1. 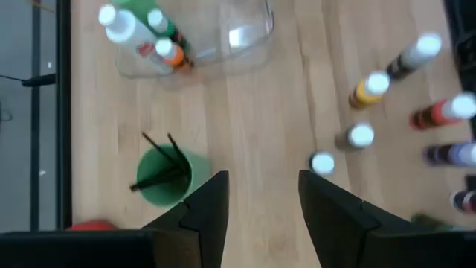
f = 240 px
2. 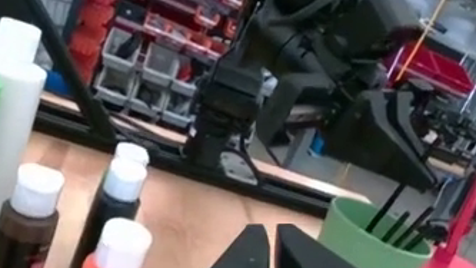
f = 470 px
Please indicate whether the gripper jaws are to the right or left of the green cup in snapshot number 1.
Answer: right
